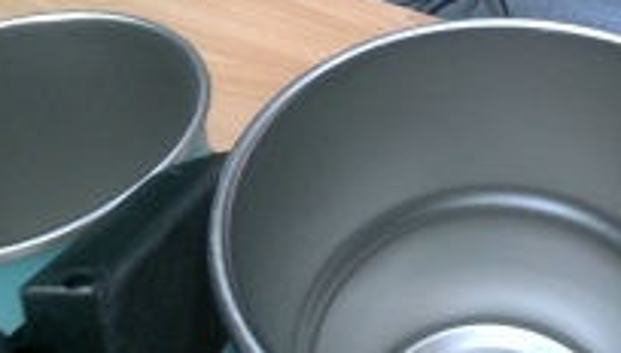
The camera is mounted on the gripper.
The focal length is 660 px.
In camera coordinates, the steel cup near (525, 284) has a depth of 12.1 cm.
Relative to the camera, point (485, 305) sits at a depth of 12.6 cm.
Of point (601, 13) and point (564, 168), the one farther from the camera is point (601, 13).
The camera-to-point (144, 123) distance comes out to 20.8 cm.
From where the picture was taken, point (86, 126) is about 21.2 cm away.
